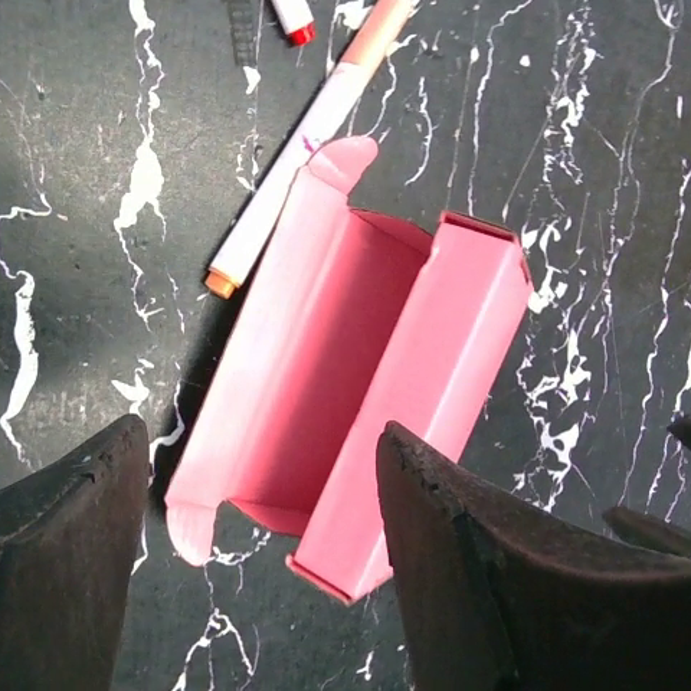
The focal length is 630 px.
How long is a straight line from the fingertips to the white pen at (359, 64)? 139 mm
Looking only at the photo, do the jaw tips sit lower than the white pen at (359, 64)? yes
